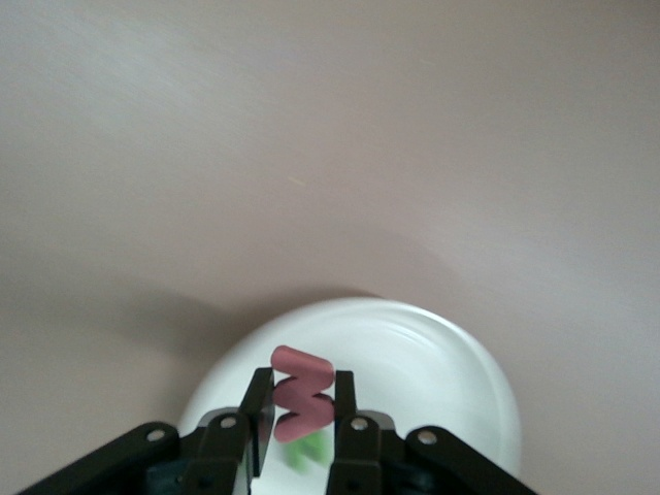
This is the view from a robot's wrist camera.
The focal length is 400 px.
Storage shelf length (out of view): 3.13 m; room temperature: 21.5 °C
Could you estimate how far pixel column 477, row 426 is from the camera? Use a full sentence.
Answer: From the viewpoint of this photo, pixel column 477, row 426 is 25.3 cm away.
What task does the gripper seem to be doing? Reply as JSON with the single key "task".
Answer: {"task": "moving a pink wavy object at a white plate"}
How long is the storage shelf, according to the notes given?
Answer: 3.13 m
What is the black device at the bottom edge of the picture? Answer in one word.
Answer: Gripper
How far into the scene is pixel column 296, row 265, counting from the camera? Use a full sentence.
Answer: From where the picture was taken, pixel column 296, row 265 is about 23.5 cm away.
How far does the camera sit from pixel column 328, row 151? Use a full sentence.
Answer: In this image, the depth of pixel column 328, row 151 is roughly 23.3 cm.
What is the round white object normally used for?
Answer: Holding or serving food
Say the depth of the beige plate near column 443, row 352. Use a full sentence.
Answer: The estimated depth of the beige plate near column 443, row 352 from the camera is 24.4 cm.
